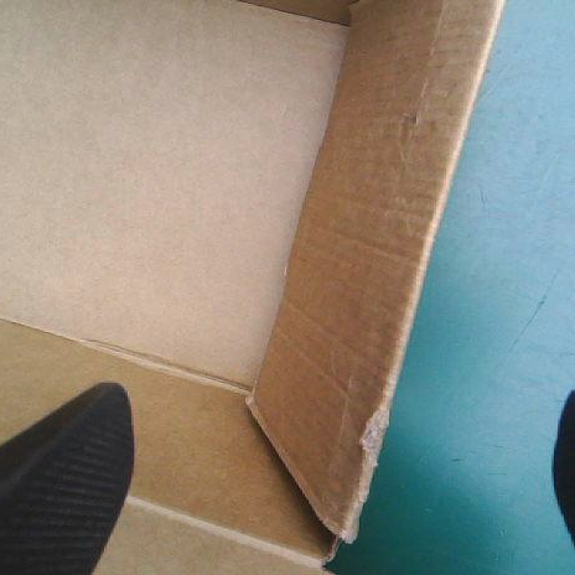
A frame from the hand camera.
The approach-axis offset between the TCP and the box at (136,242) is seventeen centimetres.
